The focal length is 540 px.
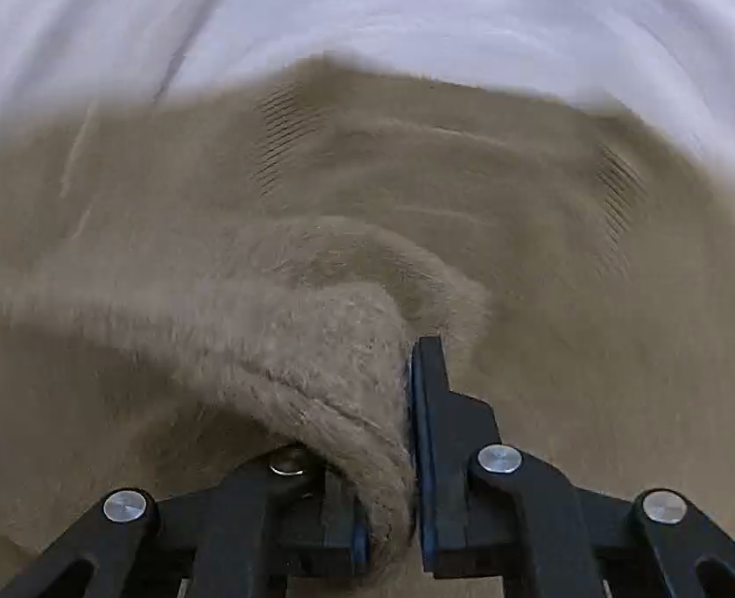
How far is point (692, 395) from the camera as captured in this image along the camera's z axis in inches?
5.77

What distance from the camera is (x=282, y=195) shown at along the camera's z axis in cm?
19.1

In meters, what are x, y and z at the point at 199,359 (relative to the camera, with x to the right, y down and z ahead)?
(-0.033, 0.013, 0.103)

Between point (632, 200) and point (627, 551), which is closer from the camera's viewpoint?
point (627, 551)

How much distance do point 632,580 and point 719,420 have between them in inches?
4.11

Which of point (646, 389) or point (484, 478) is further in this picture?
point (646, 389)

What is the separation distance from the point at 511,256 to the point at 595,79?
86 millimetres

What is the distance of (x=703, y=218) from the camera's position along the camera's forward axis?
162 mm

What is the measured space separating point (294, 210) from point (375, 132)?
42mm

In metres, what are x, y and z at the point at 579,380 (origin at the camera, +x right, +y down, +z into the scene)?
(0.064, 0.027, 0.156)

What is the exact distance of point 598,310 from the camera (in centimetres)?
16.0

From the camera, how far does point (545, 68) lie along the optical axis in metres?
0.19

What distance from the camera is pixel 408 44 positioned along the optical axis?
0.21 metres

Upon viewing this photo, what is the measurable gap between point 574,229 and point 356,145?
84 mm

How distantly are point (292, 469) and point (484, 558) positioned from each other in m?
0.03

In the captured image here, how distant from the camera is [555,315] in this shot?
0.16 metres

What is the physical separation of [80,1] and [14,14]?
6.1 cm

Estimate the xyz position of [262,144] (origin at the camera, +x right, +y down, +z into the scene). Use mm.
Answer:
(-41, -58, 198)

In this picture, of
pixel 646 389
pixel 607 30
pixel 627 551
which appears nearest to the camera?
pixel 627 551

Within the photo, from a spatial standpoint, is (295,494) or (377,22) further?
(377,22)

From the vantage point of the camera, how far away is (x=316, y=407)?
0.09m

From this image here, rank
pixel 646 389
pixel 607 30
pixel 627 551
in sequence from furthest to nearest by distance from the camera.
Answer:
pixel 607 30 → pixel 646 389 → pixel 627 551

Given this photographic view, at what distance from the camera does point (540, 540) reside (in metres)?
0.07
